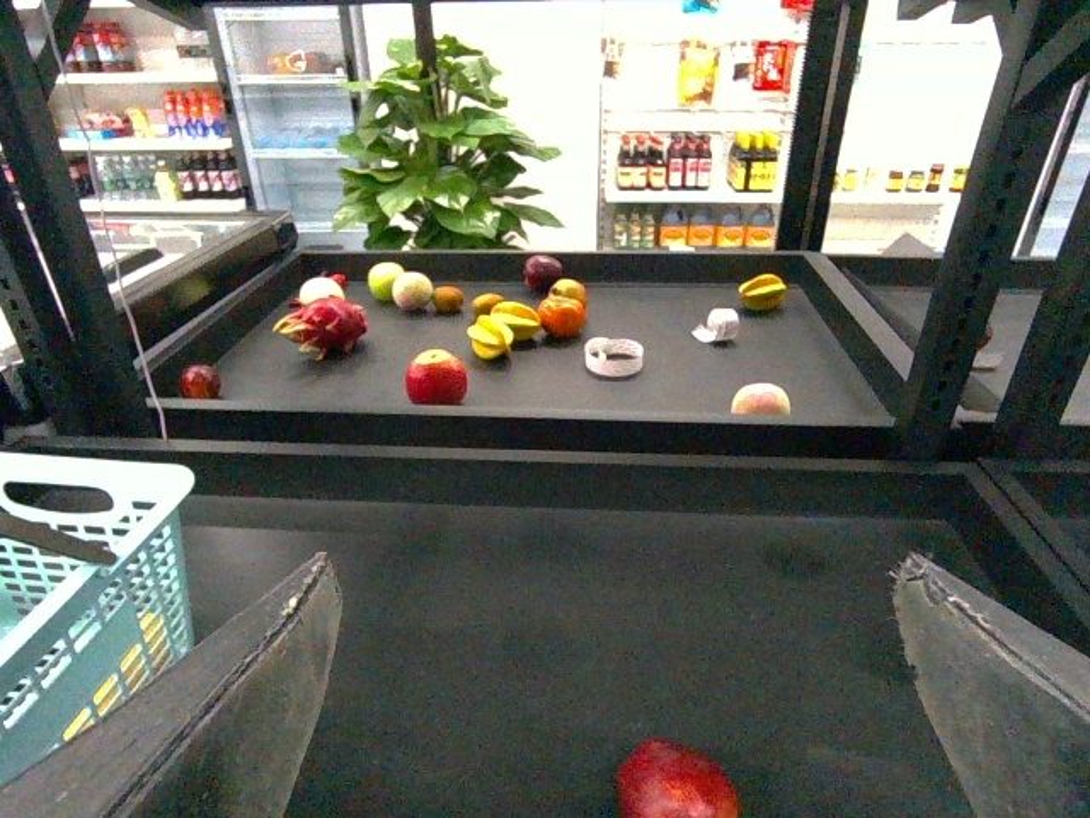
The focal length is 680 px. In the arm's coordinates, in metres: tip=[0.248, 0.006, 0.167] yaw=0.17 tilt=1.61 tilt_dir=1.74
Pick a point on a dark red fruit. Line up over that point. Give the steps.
Dark red fruit: pixel (676, 783)
Going straight down, the gripper lands: below the picture
Gap right in the picture ≈ 0.075 m
Gap up in the picture ≈ 0.222 m
Picture right, in the arm's axes = (cos(yaw), sin(yaw)) = (cos(0.17), sin(0.17)) = (0.986, 0.169)
Picture up, in the arm's axes = (-sin(yaw), cos(yaw)) = (-0.169, 0.986)
Move = gap right * picture right + gap up * picture up = 0.075 * (0.986, 0.169) + 0.222 * (-0.169, 0.986) = (0.036, 0.232) m
Goal = tip + move = (0.248, 0.006) + (0.036, 0.232) = (0.284, 0.238) m
Length of the move = sqrt(0.036^2 + 0.232^2) = 0.235 m
Lined up already (within 0.02 m)? 0.235 >= 0.02, so no
